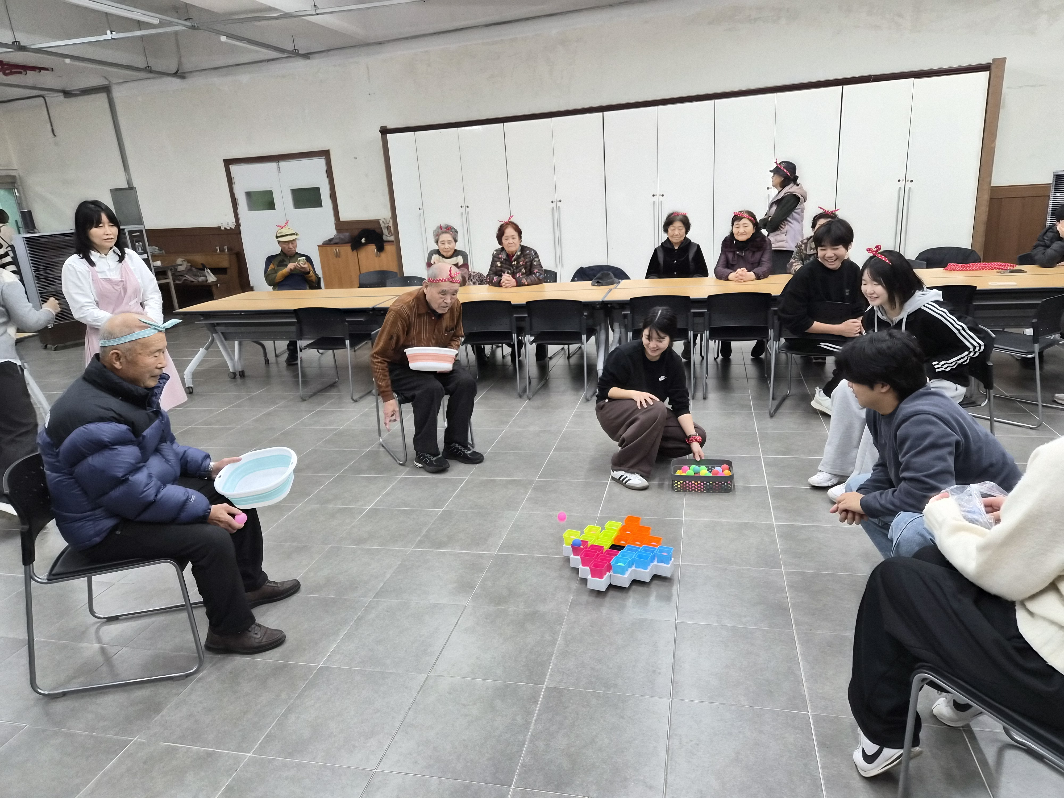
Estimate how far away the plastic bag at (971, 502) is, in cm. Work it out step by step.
Edges: (944, 491), (1006, 491)
Real size ≈ 13.9 cm
Size in the image = 1006 - 944 = 62 px
Focal length ≈ 710 px
Distance from the camera = focal length × real size / size in the image = 710 × 13.9 / 62 = 159.2 cm
